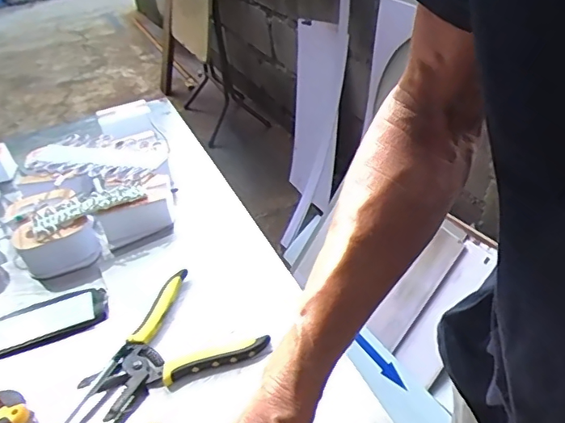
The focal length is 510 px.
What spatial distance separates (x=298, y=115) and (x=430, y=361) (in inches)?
47.17

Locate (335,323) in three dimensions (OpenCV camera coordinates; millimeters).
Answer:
(36, 76, 348)

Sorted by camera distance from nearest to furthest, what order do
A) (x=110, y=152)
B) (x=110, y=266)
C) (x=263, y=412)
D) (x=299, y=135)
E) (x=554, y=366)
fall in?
(x=554, y=366)
(x=263, y=412)
(x=110, y=266)
(x=110, y=152)
(x=299, y=135)

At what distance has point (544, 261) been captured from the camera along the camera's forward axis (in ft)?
0.931

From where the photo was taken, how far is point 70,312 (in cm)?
57.5

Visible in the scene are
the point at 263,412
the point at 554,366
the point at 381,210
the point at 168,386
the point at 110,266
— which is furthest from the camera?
the point at 110,266

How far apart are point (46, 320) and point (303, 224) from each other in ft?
4.028

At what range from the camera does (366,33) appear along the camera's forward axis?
1.561 m

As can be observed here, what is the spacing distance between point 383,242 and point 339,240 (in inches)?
47.59

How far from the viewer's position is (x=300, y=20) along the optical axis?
1.922m

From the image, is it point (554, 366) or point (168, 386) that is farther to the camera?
point (168, 386)

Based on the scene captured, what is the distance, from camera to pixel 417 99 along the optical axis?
0.360 meters

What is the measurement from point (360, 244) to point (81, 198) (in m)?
0.413

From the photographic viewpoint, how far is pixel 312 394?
1.090ft

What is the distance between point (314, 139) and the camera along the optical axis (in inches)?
72.83

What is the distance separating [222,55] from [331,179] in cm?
109.6

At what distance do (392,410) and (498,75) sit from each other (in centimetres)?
107.3

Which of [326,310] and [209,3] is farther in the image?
[209,3]

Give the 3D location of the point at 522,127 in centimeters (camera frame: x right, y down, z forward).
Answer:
(13.3, -4.6, 28.1)

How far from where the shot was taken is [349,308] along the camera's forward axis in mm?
354

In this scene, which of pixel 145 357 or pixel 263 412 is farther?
pixel 145 357

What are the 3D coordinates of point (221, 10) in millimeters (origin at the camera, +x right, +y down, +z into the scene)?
(-279, -926, 2371)

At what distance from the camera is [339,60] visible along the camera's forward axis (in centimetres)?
164.3
